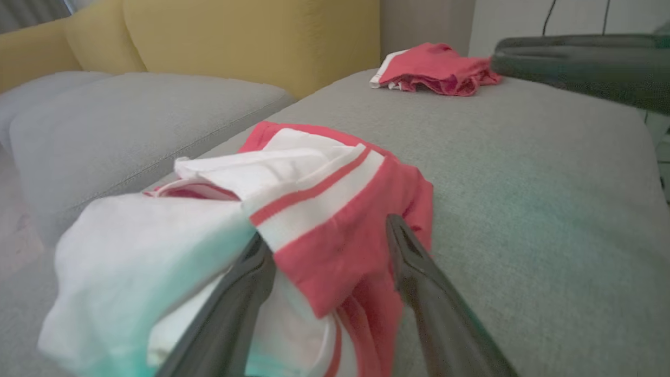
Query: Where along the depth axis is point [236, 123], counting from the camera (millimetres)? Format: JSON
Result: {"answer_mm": 543}
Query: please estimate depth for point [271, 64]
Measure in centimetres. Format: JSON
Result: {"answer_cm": 70.5}
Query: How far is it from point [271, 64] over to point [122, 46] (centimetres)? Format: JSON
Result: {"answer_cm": 106.3}
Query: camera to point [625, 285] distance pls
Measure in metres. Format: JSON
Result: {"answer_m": 0.151}
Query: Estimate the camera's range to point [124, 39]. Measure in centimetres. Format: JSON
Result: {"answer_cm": 120.1}
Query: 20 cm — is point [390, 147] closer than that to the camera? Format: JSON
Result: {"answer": false}
